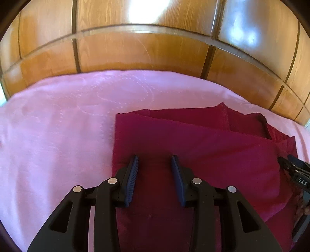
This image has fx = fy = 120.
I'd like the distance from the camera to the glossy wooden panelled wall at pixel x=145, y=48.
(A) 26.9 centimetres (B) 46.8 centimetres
A

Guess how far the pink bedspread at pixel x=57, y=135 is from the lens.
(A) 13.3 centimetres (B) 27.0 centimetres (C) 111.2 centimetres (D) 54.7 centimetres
A

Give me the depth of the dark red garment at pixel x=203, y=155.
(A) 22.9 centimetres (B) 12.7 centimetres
B

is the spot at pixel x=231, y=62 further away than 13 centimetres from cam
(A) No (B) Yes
B

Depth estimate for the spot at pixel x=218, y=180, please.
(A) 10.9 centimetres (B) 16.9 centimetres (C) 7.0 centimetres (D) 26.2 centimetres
A

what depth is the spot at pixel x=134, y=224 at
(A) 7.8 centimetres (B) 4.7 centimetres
A

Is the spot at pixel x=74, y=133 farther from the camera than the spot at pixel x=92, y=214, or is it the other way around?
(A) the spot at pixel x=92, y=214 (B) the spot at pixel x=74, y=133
B

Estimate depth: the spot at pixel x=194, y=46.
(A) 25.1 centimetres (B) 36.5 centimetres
A

